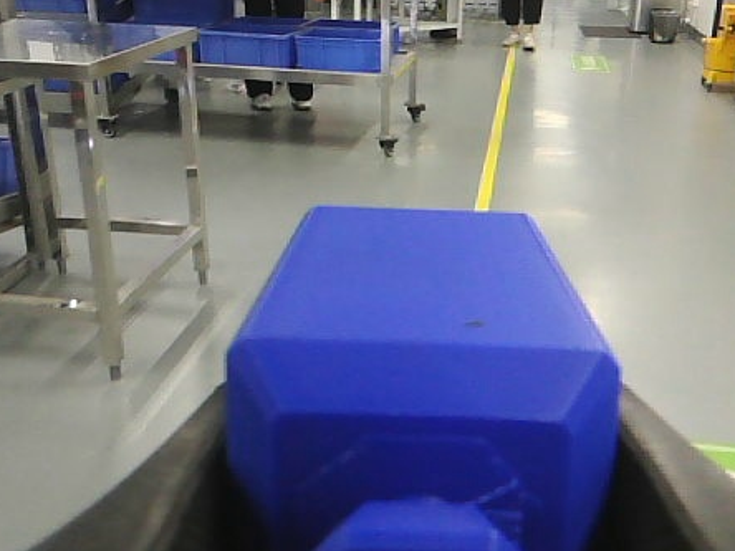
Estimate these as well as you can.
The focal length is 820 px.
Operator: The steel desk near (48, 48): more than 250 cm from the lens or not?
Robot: no
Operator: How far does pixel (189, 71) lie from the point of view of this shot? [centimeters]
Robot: 230.8 cm
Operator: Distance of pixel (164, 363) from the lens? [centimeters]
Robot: 214.1 cm
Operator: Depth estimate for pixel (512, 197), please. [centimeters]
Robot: 332.9 cm
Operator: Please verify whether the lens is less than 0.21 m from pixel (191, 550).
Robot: yes
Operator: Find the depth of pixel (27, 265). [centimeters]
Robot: 256.5 cm
